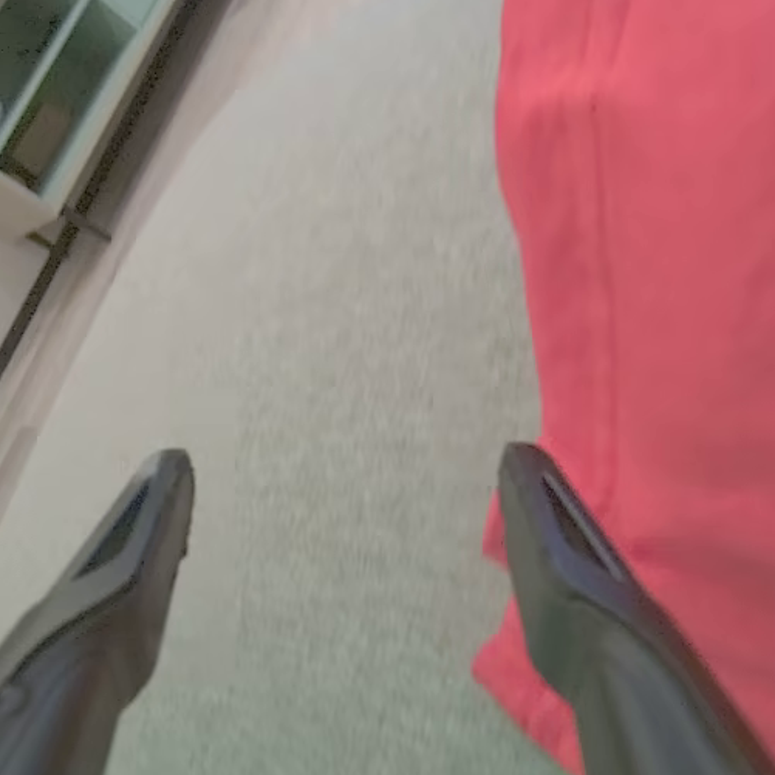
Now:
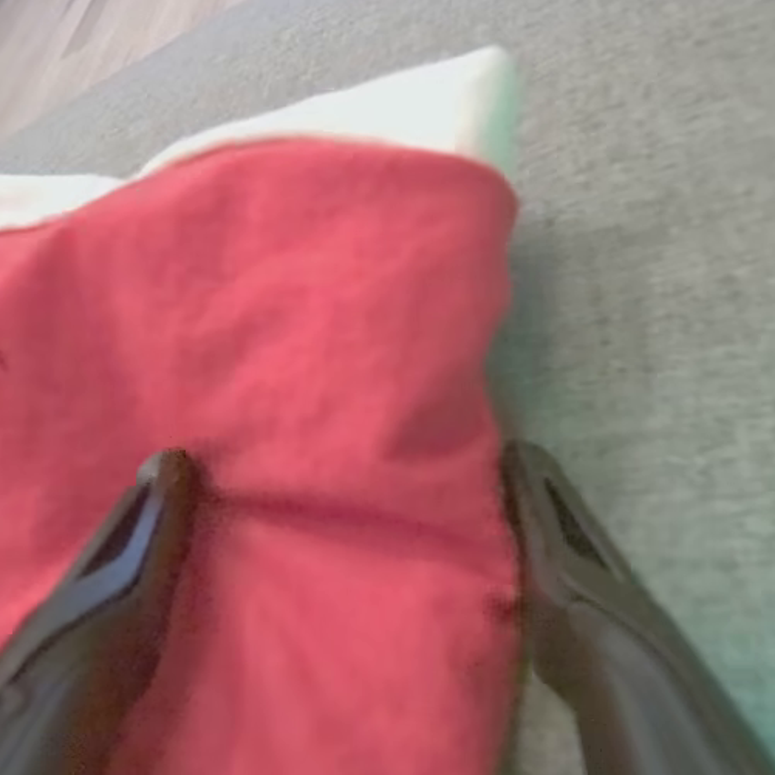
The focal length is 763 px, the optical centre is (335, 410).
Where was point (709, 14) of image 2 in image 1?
out of view
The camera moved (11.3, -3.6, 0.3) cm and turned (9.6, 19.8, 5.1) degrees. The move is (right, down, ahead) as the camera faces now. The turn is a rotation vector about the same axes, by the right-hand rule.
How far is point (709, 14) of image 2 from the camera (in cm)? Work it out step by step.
In image 1: out of view, so can't triangulate
Depth by eye ≈ 11.6 cm
